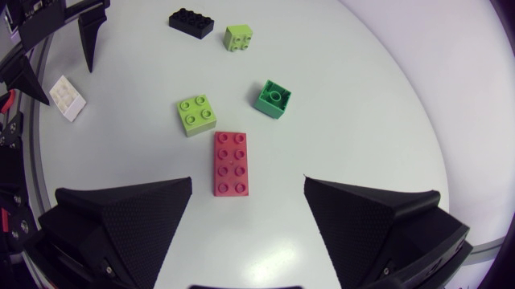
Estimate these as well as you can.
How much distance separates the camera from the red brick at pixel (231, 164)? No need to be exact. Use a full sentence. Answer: Seen from the camera, the red brick at pixel (231, 164) lies at a depth of 17 cm.
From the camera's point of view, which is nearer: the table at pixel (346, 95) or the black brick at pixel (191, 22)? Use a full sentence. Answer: From the camera's viewpoint, the closer of the table at pixel (346, 95) and the black brick at pixel (191, 22) is the black brick.
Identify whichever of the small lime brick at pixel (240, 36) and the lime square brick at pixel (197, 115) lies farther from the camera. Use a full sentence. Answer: When the small lime brick at pixel (240, 36) and the lime square brick at pixel (197, 115) are compared by camera distance, the farther is the small lime brick.
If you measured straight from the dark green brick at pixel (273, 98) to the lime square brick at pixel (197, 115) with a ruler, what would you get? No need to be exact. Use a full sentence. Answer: The actual distance between the dark green brick at pixel (273, 98) and the lime square brick at pixel (197, 115) is close to 9 cm.
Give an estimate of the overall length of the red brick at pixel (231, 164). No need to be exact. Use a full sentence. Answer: From one end to the other, the red brick at pixel (231, 164) is roughly 6 cm.
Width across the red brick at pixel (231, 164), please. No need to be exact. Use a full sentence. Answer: Side to side, the width of the red brick at pixel (231, 164) is about 3 cm.
